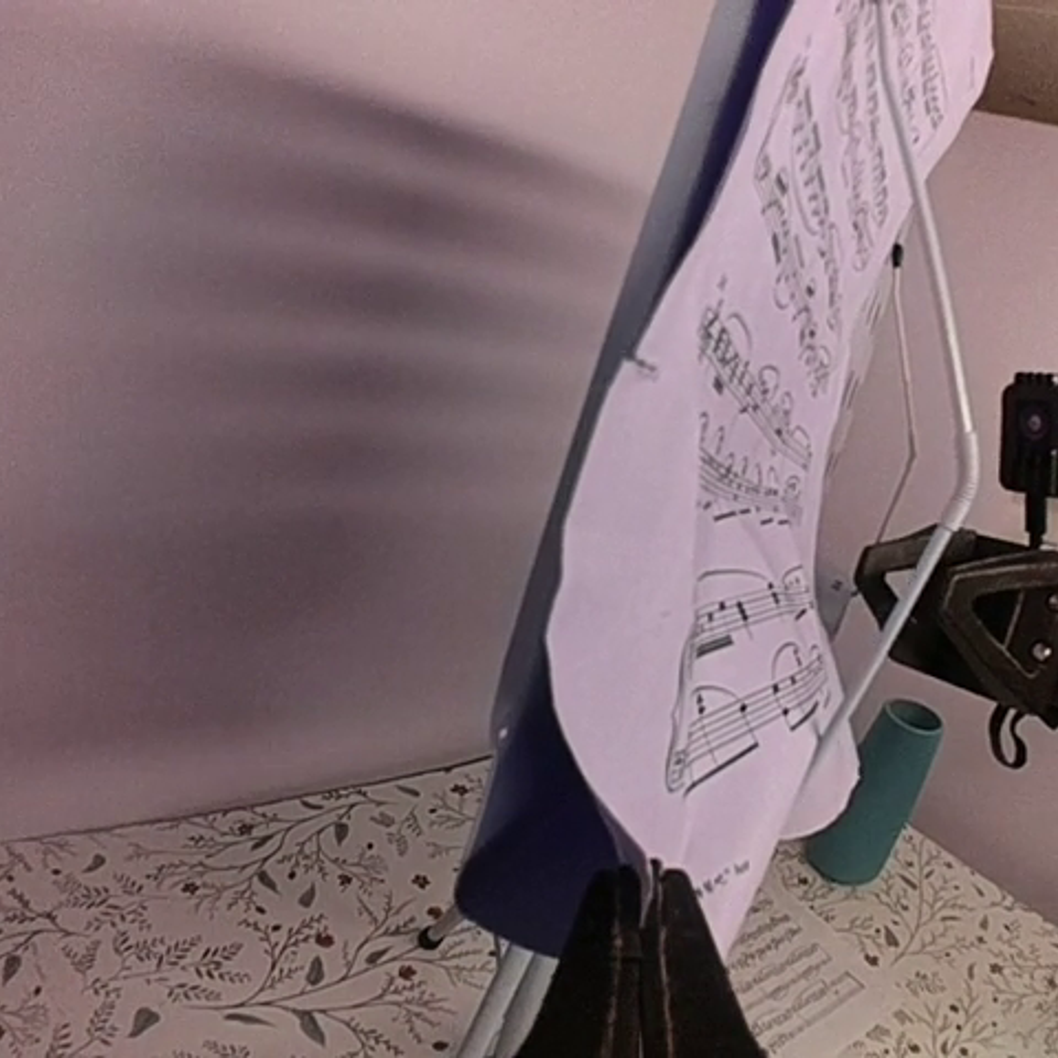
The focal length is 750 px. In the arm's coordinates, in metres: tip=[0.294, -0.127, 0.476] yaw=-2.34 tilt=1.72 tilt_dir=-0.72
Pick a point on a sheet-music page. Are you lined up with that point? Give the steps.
Sheet-music page: at (679, 527)
Where the gripper would land, going straight down: (639, 899)
Offset right in the picture ≈ -0.008 m (as if seen from straight overhead; perspective puts the point's pixel right of the landing spot)
Offset up in the picture ≈ 0.021 m
Picture right, in the arm's axes = (cos(yaw), sin(yaw)) = (cos(-2.34), sin(-2.34)) = (-0.696, -0.718)
Picture up, in the arm's axes = (-sin(yaw), cos(yaw)) = (0.718, -0.696)
Move = offset right × picture right + offset up × picture up = -0.008 × (-0.696, -0.718) + 0.021 × (0.718, -0.696) = (0.021, -0.009) m
Goal = tip + move = (0.294, -0.127) + (0.021, -0.009) = (0.315, -0.136) m
Distance to move = √(0.021² + (-0.009)²) = 0.023 m
Lined up (within 0.02 m)? 0.023 ≥ 0.02, so no
